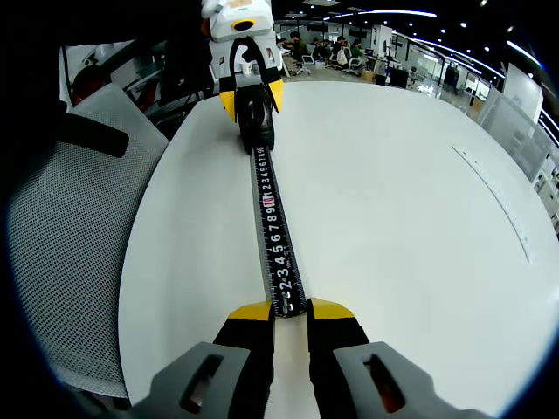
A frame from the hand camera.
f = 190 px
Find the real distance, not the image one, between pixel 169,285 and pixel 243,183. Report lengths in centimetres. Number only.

13.4

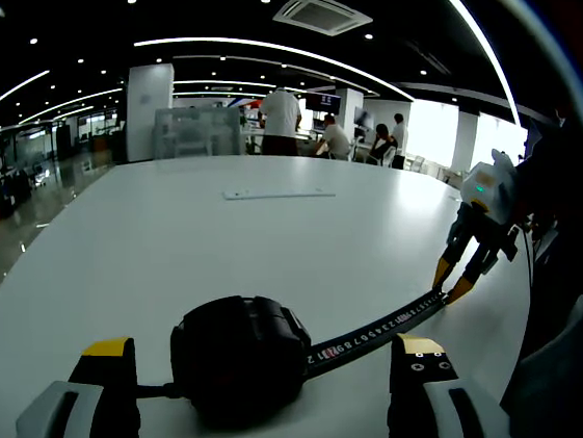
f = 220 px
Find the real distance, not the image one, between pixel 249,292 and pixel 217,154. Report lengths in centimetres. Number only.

96.8

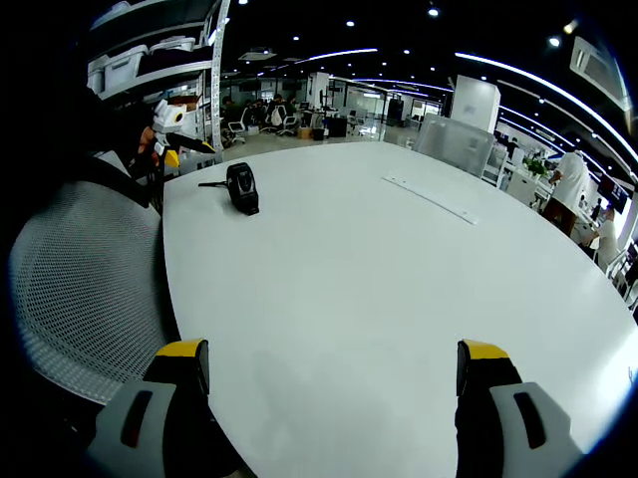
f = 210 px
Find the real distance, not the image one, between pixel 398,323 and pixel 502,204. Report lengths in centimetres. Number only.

75.1

